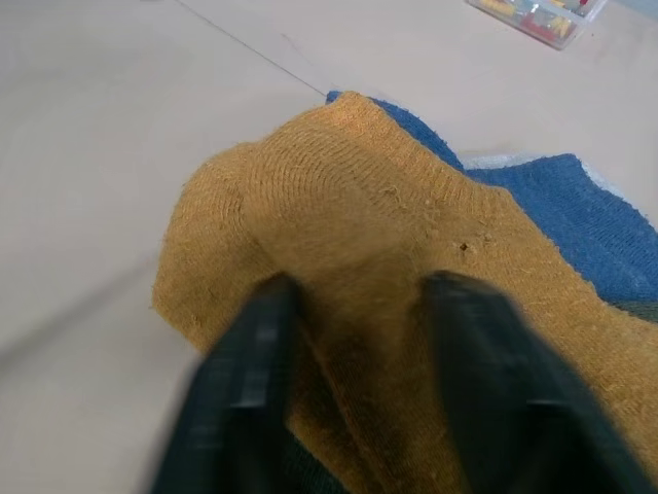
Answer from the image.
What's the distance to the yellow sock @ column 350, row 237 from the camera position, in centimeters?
The camera is 9.3 cm from the yellow sock @ column 350, row 237.
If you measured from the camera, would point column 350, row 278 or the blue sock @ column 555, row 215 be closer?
Point column 350, row 278 is closest.
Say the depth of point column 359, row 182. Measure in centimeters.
Point column 359, row 182 sits about 10.0 cm away.
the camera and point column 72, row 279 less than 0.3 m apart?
yes
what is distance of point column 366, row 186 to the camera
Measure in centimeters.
Around 10.1 cm.
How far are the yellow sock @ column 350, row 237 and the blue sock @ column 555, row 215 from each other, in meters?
Just about 0.101 m.
